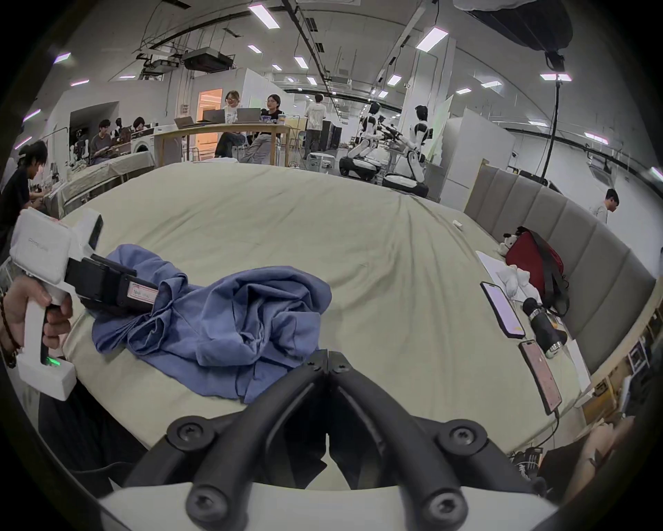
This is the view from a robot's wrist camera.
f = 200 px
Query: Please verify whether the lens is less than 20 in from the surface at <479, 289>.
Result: Yes.
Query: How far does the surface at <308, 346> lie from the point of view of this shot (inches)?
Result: Roughly 6.7 in from the viewpoint.
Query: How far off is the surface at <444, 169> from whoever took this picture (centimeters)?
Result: Approximately 261.6 cm.
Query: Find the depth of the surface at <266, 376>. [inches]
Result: Around 6.2 in.
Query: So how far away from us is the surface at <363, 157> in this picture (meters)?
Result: It's roughly 3.584 m from the lens.
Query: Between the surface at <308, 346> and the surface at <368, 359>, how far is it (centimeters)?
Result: Just about 8.0 cm.
